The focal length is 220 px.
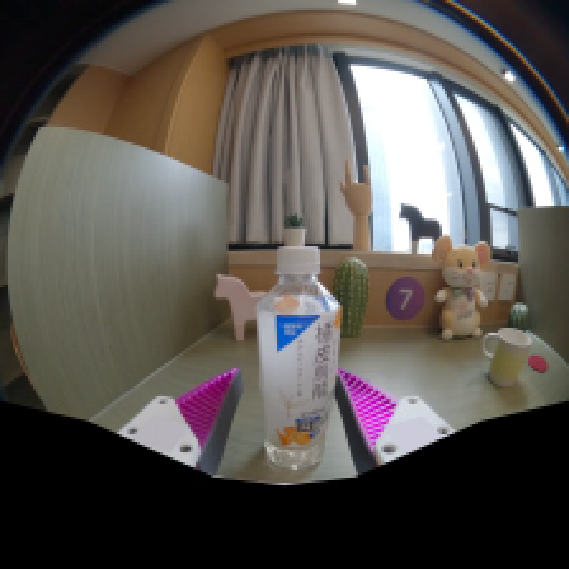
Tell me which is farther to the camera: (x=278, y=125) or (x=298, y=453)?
(x=278, y=125)

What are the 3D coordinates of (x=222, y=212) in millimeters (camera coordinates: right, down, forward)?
(-175, -200, 582)

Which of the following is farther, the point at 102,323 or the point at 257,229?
the point at 257,229

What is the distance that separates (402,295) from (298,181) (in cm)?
57.2

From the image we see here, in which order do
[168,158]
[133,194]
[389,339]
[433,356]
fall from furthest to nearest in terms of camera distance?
[389,339] → [433,356] → [168,158] → [133,194]

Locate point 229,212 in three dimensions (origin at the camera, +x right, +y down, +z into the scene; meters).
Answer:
(-0.222, -0.288, 0.843)

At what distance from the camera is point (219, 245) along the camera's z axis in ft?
1.92

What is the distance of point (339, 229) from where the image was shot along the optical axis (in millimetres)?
831

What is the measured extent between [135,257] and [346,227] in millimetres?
748

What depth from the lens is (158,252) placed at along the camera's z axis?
1.163ft

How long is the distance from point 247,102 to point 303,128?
1.131 ft

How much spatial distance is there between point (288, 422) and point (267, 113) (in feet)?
3.61

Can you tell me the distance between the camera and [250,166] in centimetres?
81.3

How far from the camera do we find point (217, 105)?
2.763 feet

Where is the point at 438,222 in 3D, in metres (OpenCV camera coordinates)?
(0.449, -0.181, 0.519)

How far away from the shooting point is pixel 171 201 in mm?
369

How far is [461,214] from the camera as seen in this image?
3.224ft

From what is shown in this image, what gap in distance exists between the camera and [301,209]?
826 mm

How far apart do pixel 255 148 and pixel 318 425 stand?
0.93 m

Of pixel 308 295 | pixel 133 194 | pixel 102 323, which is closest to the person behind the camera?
pixel 308 295

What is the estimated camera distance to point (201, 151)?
32.77 inches

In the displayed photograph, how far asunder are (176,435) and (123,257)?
0.30 metres

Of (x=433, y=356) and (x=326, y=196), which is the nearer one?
(x=433, y=356)
